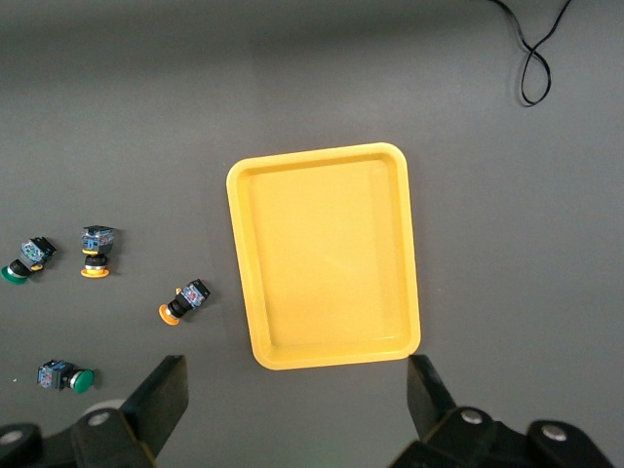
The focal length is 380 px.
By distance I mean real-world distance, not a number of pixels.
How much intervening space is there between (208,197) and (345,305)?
279mm

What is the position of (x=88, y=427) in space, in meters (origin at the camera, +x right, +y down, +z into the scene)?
(-0.061, 0.052, 0.101)

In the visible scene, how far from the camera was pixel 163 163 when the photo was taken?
1.940 ft

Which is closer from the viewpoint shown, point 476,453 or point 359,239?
point 476,453

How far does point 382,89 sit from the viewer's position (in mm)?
556

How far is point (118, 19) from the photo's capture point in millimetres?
562

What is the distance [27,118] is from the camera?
59.2 cm

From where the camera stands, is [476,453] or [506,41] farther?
[506,41]

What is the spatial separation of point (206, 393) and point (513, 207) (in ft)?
1.933

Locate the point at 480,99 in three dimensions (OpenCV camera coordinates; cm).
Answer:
(24.4, -19.9, 55.1)

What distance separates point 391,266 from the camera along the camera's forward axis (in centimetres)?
59.4

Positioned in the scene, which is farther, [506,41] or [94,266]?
[94,266]

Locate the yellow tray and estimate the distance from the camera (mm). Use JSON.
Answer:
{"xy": [327, 257], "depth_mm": 597}

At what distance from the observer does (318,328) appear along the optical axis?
617 millimetres

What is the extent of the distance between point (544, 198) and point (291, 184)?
386 millimetres

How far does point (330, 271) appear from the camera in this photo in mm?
600

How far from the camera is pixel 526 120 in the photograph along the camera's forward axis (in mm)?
552

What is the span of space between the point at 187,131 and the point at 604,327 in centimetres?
72.4
